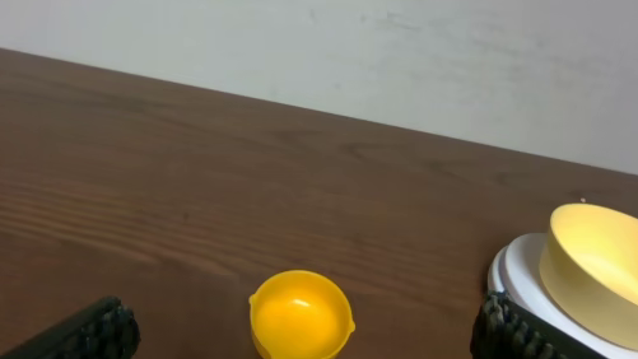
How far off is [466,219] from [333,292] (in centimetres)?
22.2

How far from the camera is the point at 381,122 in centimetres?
62.2

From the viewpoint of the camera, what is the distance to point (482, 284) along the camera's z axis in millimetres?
359

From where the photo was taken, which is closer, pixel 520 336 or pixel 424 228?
pixel 520 336

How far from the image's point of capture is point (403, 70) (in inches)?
22.84

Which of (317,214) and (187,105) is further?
(187,105)

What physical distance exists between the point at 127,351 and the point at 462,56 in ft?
1.87

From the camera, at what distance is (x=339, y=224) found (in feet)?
1.28

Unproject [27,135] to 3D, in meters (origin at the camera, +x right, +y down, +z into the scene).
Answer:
(-0.300, -0.045, 0.414)

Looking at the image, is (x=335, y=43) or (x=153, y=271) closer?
(x=153, y=271)

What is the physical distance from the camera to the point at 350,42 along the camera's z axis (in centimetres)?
56.1

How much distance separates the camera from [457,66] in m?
0.58

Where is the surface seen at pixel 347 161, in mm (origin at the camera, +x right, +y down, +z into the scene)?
(33, -22, 498)

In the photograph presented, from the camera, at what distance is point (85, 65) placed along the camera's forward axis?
1.923ft

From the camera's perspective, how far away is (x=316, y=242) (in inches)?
14.32

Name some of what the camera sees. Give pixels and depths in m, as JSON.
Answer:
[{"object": "white scale", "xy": [518, 265], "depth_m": 0.331}, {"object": "pale yellow bowl", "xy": [627, 273], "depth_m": 0.335}, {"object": "yellow scoop", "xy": [299, 325], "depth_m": 0.279}, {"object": "pale wall", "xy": [408, 38], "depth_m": 0.557}]

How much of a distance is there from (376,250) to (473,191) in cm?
18.7

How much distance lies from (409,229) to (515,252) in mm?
96
